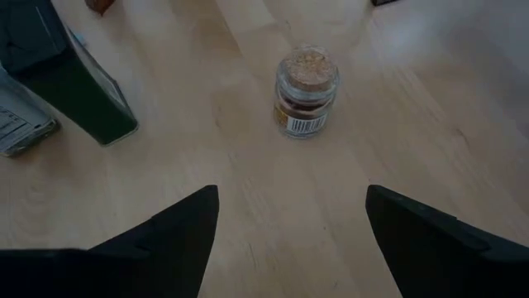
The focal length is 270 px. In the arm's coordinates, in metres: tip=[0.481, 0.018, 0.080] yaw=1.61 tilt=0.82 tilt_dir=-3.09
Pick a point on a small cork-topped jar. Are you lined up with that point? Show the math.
Small cork-topped jar: pixel (306, 91)
Where the gripper would land, going straight down: (285, 228)
Error right in the picture ~ 0.012 m
Error up in the picture ~ 0.069 m
Picture right, in the arm's axes = (cos(yaw), sin(yaw)) = (cos(1.61), sin(1.61)) = (-0.039, 0.999)
Picture up, in the arm's axes = (-sin(yaw), cos(yaw)) = (-0.999, -0.039)
Move = error right * picture right + error up * picture up = 0.012 * (-0.039, 0.999) + 0.069 * (-0.999, -0.039) = (-0.069, 0.009) m
Goal = tip + move = (0.481, 0.018) + (-0.069, 0.009) = (0.412, 0.027) m
Distance to move = sqrt((-0.069)**2 + 0.009**2) = 0.070 m
Lined up (within 0.02 m)? 0.070 >= 0.02, so no
